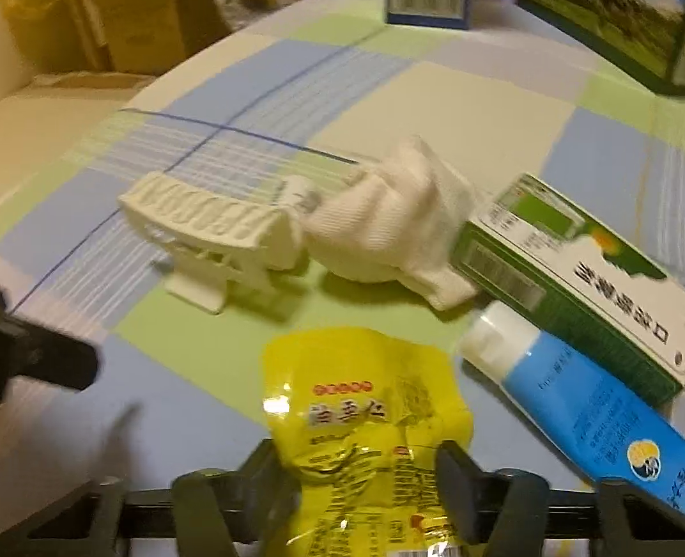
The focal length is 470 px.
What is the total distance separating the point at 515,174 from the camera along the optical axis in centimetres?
28.6

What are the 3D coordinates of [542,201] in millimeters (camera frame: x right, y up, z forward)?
(89, 36, 202)

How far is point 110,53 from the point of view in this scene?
1077 mm

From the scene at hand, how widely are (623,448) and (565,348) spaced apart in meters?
0.047

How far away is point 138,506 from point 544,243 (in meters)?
0.172

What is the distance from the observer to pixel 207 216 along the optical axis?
202mm

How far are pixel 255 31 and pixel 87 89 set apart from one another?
0.910 metres

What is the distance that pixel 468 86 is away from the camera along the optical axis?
371 millimetres

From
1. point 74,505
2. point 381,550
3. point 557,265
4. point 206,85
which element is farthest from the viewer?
point 206,85

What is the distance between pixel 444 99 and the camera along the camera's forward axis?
35.2 centimetres

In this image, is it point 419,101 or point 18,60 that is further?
point 18,60

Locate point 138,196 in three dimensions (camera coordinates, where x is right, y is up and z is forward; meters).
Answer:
(-0.095, 0.040, 0.208)

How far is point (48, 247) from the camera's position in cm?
25.9

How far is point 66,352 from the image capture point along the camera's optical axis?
137 millimetres

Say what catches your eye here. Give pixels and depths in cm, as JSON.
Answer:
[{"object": "yellow snack pouch", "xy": [365, 426], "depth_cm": 13.9}]

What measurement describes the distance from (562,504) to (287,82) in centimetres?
37.8

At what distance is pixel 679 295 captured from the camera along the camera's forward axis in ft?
0.584

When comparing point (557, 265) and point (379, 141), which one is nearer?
point (557, 265)
